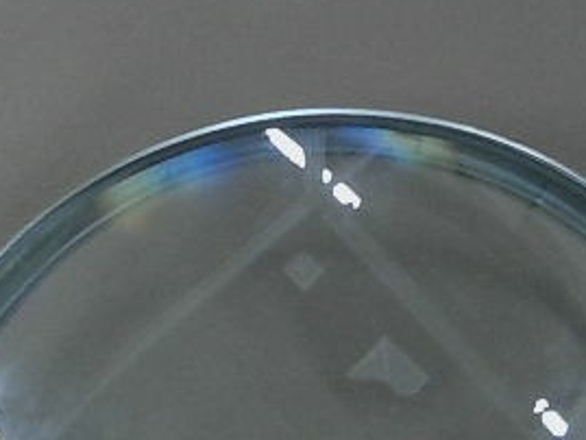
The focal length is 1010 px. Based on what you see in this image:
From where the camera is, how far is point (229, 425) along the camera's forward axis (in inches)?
8.61

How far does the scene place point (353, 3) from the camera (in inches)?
8.52

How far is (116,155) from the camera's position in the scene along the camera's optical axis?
0.216 meters

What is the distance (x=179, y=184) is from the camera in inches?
8.39

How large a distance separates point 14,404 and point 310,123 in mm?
85

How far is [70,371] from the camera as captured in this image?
0.706ft

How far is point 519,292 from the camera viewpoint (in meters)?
0.214

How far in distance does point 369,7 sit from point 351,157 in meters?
0.033

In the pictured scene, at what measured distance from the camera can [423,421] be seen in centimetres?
21.8

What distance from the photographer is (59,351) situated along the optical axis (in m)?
0.215

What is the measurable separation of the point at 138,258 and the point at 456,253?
0.067m

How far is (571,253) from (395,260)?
0.037 metres

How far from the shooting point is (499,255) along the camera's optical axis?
0.214 metres

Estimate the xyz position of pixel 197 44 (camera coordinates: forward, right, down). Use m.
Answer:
(0.216, -0.021, -0.038)

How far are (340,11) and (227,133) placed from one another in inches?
1.44

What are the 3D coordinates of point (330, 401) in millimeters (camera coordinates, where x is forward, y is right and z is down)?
(219, 8, 38)

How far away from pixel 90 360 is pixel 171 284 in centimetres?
2.3

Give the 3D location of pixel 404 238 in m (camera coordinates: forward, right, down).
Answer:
(0.214, 0.023, 0.004)
